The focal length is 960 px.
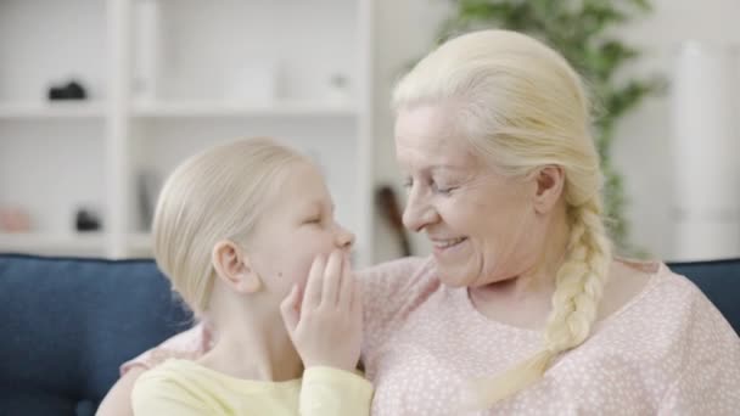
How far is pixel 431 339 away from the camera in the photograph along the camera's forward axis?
4.88 feet

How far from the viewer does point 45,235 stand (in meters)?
4.34

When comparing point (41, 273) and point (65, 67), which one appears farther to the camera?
point (65, 67)

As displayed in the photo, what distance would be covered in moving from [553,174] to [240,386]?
581 millimetres

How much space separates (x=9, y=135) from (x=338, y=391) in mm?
3551

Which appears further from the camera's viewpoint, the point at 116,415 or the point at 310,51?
the point at 310,51

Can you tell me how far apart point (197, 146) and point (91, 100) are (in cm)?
53

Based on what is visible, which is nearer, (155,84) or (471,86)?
(471,86)

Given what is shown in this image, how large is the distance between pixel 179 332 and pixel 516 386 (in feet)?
2.43

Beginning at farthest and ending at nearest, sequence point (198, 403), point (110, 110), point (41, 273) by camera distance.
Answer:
point (110, 110) → point (41, 273) → point (198, 403)

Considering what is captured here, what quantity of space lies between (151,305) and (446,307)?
588 mm

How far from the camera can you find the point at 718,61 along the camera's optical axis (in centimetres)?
374

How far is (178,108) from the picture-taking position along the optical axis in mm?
4055

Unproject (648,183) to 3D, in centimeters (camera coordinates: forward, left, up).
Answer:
(434, -125, 11)

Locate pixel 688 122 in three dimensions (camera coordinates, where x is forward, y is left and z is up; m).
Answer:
(3.78, -1.25, 0.34)

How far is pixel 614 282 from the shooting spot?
1518 millimetres

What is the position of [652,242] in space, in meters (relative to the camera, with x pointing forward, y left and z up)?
(4.37, -1.28, -0.16)

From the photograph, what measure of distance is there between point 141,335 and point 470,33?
2.71ft

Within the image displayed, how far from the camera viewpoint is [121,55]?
157 inches

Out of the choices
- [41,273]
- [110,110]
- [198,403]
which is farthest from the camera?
[110,110]

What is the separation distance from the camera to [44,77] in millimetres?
4445

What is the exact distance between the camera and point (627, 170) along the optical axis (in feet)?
14.2

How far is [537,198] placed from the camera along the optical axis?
1494mm
